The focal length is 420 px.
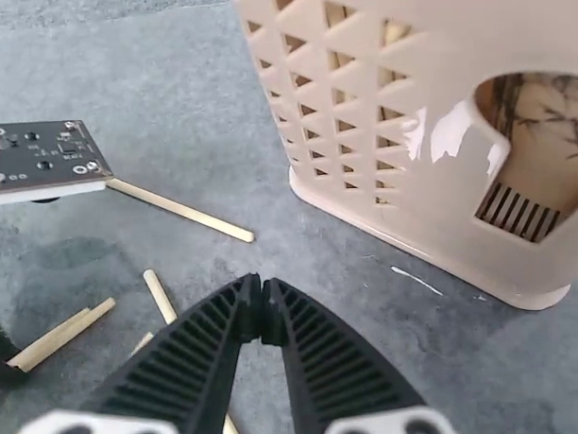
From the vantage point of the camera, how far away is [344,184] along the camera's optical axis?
7.66 inches

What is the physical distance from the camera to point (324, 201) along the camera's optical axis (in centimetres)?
22.6

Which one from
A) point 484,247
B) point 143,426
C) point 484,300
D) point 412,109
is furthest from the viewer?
point 484,300

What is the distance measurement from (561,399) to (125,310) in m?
0.209

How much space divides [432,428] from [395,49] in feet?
0.272

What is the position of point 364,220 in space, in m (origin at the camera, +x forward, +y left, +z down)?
(0.217, -0.038, 0.002)

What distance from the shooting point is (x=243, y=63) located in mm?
289

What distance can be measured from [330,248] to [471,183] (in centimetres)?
9.8

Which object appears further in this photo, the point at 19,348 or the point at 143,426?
the point at 19,348

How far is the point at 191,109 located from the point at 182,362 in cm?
21.7

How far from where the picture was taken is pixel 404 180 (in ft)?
0.516

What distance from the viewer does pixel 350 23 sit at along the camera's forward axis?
0.343ft

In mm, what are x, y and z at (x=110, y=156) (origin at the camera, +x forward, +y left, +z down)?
(272, 113, -38)

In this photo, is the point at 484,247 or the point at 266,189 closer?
the point at 484,247

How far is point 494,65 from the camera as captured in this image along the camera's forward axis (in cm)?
9.0

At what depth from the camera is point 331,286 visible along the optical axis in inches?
8.41

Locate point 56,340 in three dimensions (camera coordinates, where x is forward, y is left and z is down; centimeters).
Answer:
(22.3, 12.1, 6.4)

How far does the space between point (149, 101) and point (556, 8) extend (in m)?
0.260

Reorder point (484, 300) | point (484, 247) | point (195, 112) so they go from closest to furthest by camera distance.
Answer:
1. point (484, 247)
2. point (484, 300)
3. point (195, 112)

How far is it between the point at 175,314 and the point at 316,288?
0.074 meters

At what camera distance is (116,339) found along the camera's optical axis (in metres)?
0.219

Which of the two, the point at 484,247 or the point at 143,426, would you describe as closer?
the point at 143,426

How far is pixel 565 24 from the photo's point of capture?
0.073 m
